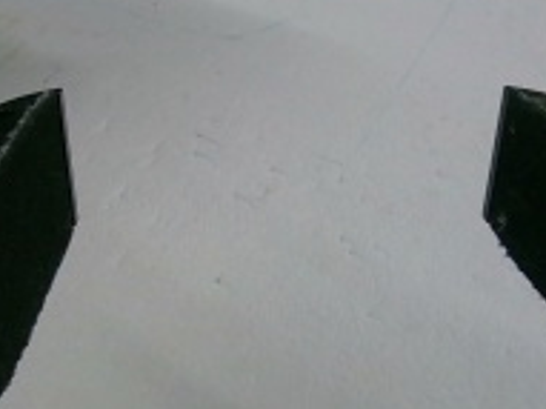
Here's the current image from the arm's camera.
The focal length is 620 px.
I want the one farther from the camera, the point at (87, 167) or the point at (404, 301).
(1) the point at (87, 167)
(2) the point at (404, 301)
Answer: 1
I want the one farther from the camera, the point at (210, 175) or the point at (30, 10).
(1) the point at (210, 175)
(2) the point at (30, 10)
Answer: 2
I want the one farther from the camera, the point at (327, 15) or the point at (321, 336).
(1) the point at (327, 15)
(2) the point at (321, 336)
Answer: 1
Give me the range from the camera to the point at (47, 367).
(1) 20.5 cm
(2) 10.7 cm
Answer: 1
